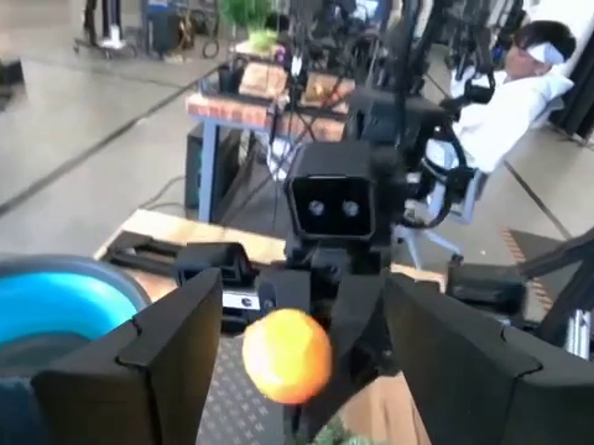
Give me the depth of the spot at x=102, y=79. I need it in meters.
4.45m.
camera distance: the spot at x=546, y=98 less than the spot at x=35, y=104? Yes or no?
Yes.
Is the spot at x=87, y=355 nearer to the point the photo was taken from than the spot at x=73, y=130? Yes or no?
Yes.
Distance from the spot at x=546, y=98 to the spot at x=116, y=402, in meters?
2.21m.
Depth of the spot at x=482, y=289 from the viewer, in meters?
0.21m.
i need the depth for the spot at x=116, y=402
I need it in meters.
0.05m.
